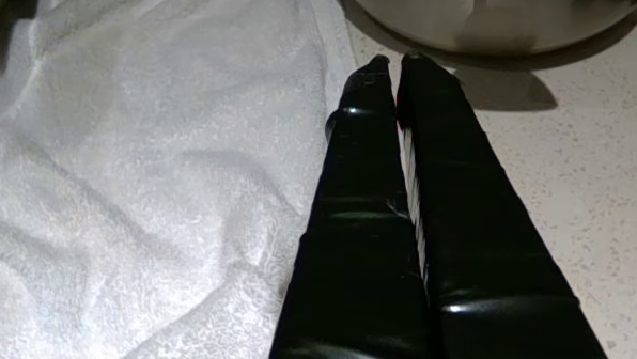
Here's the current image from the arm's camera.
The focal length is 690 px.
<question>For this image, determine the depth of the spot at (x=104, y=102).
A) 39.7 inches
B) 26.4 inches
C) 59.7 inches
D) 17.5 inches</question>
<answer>D) 17.5 inches</answer>
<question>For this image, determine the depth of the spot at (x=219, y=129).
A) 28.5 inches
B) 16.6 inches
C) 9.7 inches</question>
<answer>B) 16.6 inches</answer>
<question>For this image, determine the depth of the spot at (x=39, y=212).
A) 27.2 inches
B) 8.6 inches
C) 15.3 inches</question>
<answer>C) 15.3 inches</answer>
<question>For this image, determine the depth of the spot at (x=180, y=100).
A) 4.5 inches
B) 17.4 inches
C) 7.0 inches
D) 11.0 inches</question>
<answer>B) 17.4 inches</answer>
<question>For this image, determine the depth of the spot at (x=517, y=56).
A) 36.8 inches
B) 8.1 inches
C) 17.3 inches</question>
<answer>C) 17.3 inches</answer>
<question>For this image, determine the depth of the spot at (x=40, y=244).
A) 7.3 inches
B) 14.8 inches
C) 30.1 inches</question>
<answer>B) 14.8 inches</answer>
